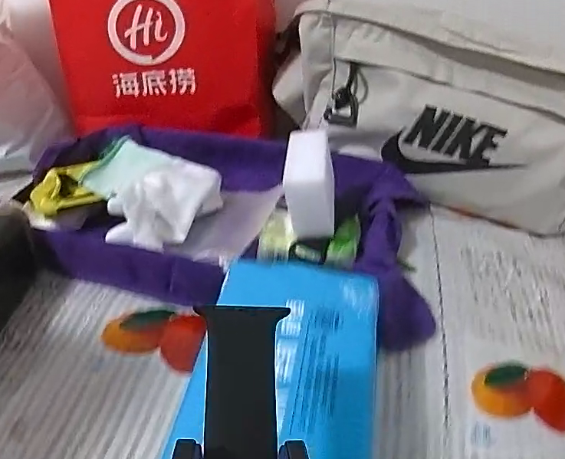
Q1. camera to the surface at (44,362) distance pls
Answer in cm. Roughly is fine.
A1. The depth is 28cm.

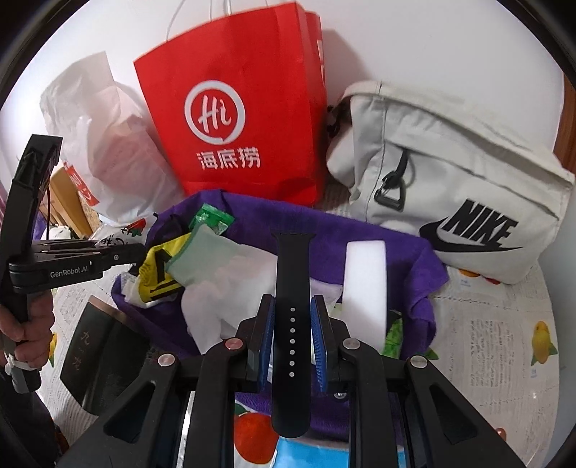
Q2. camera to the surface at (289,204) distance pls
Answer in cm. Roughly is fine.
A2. The depth is 27cm.

